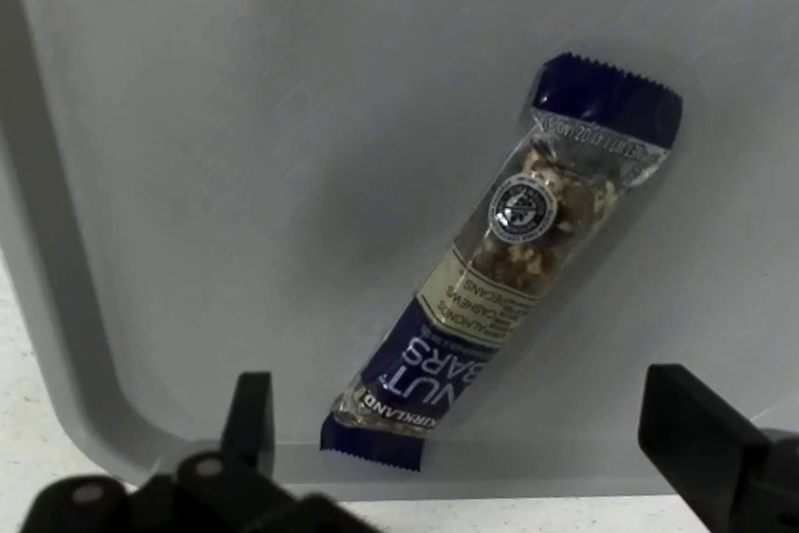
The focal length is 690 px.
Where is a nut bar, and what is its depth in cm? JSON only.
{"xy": [498, 269], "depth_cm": 21.0}
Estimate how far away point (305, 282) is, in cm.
23.4
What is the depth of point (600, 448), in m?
0.287
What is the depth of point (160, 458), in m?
0.274
